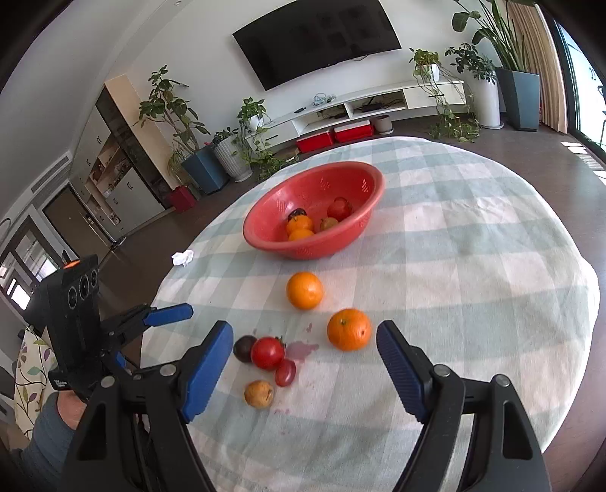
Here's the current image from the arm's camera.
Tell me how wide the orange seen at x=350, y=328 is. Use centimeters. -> About 3.7 cm
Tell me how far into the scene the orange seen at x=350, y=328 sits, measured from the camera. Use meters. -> About 0.177 m
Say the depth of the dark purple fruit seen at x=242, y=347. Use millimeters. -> About 215 mm
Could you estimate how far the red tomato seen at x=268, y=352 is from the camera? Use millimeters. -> About 197 mm
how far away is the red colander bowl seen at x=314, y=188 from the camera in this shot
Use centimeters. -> About 36.7 cm
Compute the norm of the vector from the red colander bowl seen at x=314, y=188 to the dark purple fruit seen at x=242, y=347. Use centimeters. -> About 26.8 cm
